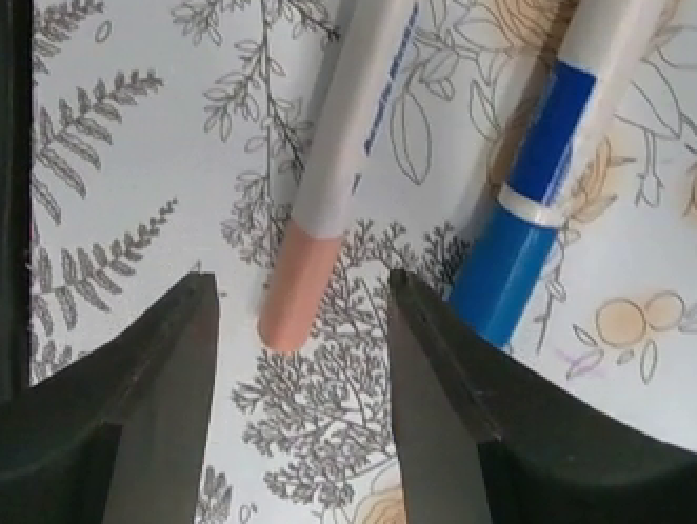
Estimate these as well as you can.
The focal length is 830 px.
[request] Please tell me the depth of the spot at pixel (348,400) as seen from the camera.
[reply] 20.8 cm.
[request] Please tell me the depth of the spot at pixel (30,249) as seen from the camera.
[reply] 19.4 cm.
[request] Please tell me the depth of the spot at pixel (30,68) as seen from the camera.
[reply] 17.6 cm.
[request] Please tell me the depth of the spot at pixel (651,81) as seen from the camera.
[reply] 17.3 cm.
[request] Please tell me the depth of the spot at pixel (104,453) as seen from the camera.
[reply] 7.3 cm.
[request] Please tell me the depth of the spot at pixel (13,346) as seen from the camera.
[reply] 20.6 cm.
